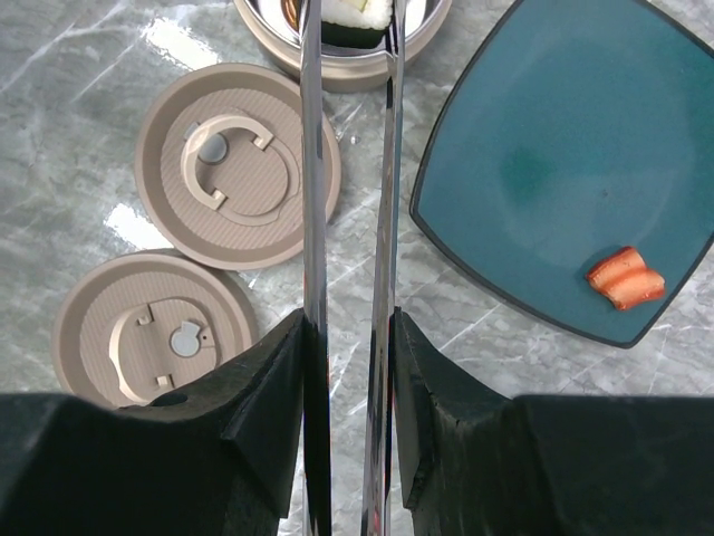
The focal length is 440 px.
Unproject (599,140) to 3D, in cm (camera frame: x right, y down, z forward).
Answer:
(14.2, -7.6, 26.4)

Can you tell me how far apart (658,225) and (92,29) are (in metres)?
0.36

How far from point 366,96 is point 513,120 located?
0.289 feet

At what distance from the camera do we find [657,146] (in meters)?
0.27

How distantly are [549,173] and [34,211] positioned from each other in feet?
1.01

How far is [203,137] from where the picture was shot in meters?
0.22

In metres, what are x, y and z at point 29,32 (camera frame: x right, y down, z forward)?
(-0.190, -0.131, 0.246)

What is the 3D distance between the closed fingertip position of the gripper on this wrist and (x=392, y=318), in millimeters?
21

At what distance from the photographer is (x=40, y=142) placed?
9.98 inches

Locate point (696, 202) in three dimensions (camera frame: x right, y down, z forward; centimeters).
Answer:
(20.5, -3.9, 26.9)

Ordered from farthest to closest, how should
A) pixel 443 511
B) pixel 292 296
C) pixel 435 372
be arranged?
1. pixel 292 296
2. pixel 435 372
3. pixel 443 511

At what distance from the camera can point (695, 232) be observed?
27.0cm

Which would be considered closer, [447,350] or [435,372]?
[435,372]

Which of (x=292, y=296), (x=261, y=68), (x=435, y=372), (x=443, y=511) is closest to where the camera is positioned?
(x=443, y=511)

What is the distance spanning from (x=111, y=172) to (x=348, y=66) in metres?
0.15

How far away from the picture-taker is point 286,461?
0.336 feet

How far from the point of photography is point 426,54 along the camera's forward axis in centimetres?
26.3

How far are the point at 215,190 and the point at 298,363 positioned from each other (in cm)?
16.2

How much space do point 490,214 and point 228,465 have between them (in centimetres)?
22.7

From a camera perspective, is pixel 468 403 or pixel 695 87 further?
pixel 695 87

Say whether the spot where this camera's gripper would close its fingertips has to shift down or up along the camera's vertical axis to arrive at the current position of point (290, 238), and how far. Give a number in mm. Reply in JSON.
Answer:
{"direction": "up", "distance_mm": 34}

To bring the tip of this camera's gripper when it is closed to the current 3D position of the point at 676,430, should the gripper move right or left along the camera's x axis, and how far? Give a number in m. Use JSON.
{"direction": "right", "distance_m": 0.028}

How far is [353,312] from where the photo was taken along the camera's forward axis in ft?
0.92

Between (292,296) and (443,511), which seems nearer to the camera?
(443,511)

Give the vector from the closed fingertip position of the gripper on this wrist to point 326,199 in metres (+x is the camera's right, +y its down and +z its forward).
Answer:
(-0.017, -0.056, 0.102)

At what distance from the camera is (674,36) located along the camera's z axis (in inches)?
9.96

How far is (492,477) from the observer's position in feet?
0.13
